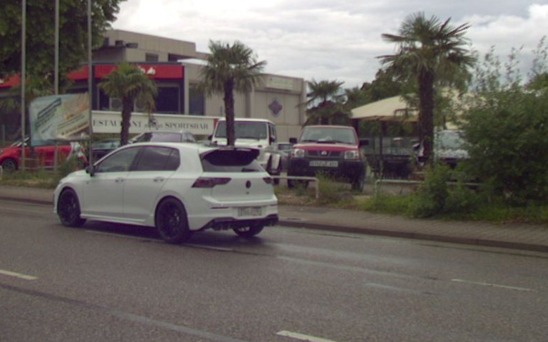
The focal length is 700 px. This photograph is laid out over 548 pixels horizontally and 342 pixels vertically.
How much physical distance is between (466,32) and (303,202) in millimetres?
6539

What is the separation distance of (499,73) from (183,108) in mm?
31037

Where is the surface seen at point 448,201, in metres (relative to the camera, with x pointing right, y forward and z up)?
(3.13, 13.43, -0.53)

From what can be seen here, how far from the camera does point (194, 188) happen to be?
9584 mm

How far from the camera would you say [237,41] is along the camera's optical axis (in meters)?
17.9

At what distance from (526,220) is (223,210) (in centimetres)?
600

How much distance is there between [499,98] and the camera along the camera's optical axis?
43.7 feet

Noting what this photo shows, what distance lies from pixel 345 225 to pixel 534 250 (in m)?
3.21

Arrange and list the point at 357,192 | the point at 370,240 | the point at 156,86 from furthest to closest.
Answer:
the point at 156,86 > the point at 357,192 > the point at 370,240

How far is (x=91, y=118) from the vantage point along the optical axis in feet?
65.4

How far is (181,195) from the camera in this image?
383 inches

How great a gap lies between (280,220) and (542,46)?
717 centimetres

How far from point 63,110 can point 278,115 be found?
3369 cm

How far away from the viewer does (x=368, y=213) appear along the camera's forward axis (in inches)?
545

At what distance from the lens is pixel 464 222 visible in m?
12.9

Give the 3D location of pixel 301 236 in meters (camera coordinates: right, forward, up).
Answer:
(0.39, 11.37, -0.99)

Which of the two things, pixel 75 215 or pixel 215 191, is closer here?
pixel 215 191

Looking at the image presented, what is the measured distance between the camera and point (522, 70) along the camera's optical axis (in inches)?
554

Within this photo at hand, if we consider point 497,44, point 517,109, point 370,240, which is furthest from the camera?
point 497,44

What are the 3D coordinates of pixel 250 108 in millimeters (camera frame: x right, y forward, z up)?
(-1750, 49833, 4312)

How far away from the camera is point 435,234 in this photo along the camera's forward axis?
11.4 m

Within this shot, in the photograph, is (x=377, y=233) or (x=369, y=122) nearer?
(x=377, y=233)
